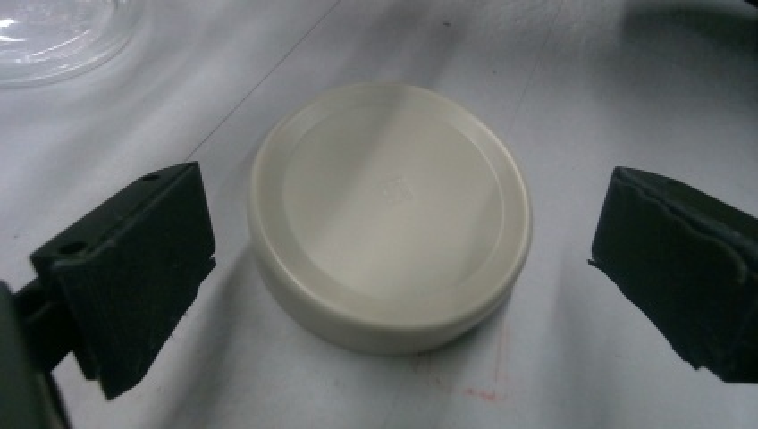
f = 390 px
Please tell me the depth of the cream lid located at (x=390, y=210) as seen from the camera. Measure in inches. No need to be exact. 4 inches
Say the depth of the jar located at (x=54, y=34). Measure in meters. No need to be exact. 0.14 meters
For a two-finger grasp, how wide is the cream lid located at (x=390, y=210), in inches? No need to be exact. 3 inches
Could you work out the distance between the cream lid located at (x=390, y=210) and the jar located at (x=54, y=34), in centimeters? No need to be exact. 14 centimeters
